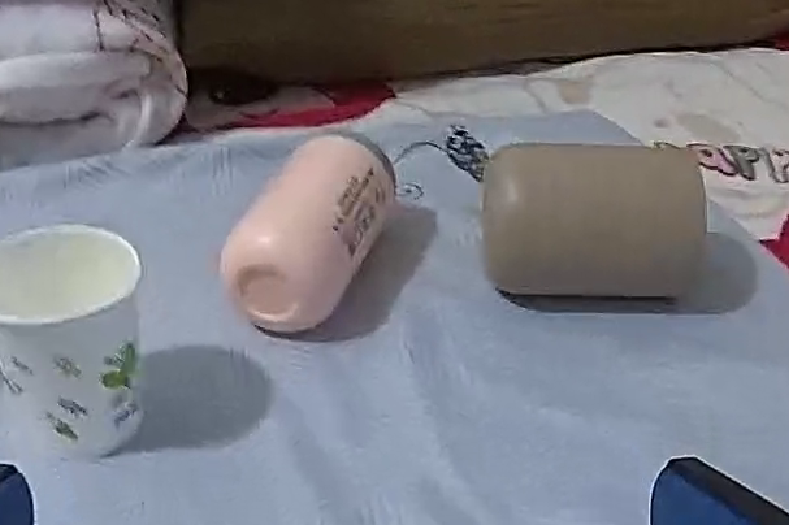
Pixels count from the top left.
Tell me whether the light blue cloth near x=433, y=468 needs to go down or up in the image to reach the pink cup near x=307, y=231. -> up
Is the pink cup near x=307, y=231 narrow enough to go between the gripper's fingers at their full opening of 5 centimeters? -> No.
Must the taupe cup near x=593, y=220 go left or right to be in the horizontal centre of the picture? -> left
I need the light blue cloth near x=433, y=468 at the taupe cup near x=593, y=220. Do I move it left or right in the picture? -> right
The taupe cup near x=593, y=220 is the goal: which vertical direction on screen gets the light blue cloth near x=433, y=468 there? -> up
